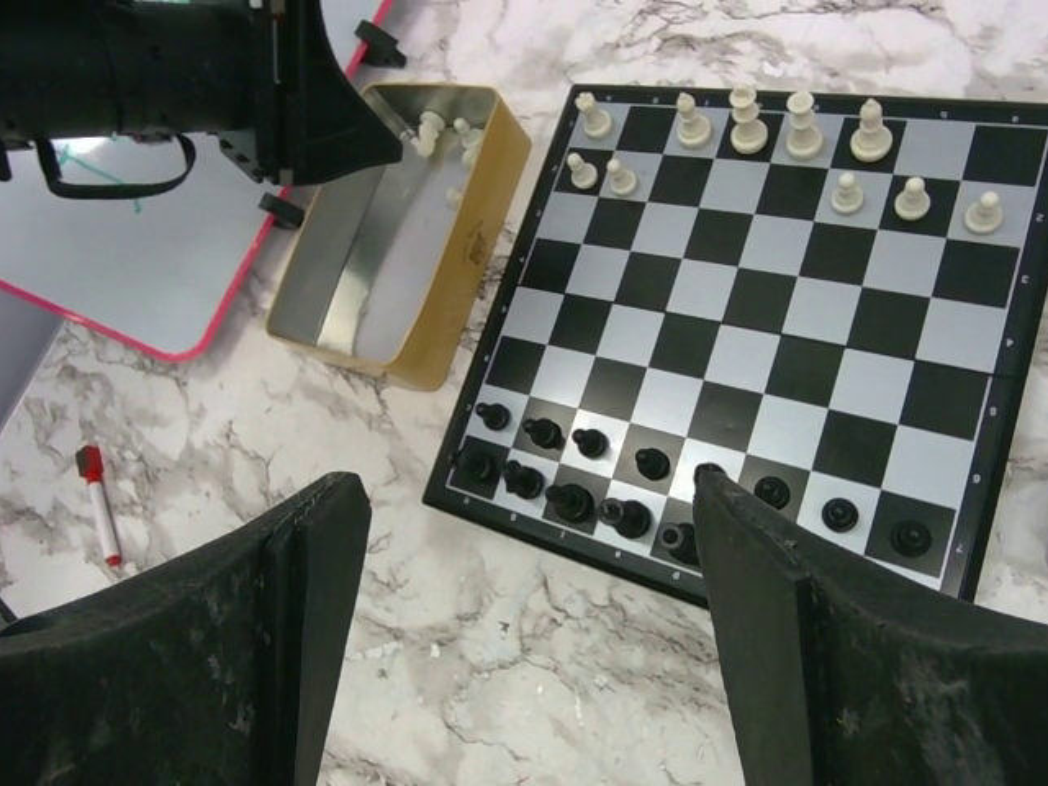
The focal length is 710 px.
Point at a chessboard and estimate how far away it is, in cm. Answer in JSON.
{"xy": [763, 320], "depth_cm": 36.9}
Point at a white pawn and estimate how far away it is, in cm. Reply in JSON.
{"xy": [912, 200], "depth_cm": 34.7}
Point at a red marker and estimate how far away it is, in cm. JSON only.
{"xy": [87, 457], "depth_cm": 56.0}
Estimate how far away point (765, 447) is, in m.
0.351
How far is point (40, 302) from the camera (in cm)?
48.1
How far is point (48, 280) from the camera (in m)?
0.481
